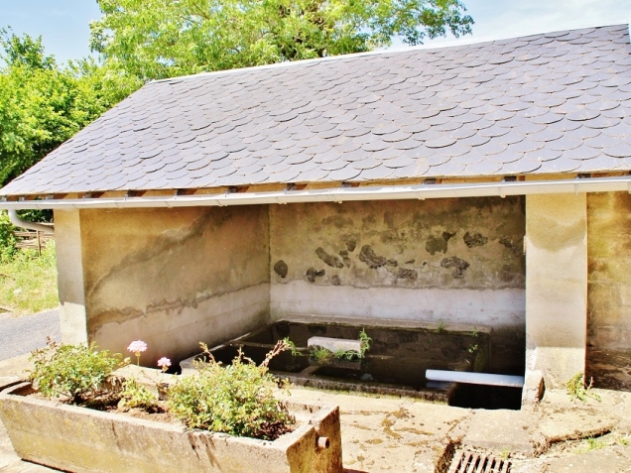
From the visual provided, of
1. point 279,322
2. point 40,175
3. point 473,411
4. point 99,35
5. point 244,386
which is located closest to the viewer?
point 244,386

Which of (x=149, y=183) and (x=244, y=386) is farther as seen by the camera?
(x=149, y=183)

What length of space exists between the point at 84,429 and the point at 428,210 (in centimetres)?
494

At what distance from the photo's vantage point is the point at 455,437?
379cm

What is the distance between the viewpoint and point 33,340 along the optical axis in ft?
30.0

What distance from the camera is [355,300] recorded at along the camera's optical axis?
7.46 m

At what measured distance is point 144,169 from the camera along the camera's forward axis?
5.48 metres

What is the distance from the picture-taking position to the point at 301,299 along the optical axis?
780cm

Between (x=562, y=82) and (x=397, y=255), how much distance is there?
303 centimetres

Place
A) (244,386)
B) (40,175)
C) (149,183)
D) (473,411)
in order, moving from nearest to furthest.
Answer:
(244,386), (473,411), (149,183), (40,175)

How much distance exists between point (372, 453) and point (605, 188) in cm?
246

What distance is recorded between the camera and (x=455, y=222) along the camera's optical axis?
6900 mm

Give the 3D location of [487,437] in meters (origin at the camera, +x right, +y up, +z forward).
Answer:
(1.21, -1.41, 3.67)

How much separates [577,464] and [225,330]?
15.6 feet

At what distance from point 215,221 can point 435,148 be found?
11.2 feet

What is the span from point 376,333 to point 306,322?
1.11 metres

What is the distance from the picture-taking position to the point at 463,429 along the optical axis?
3888 mm

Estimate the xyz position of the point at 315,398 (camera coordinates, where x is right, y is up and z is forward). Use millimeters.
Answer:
(-5, -1490, 4844)

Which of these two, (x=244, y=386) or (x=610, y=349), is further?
(x=610, y=349)

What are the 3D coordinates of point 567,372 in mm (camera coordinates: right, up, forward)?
(2039, -1097, 4235)

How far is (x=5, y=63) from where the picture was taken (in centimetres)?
2290

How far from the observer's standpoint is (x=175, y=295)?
6.34 metres
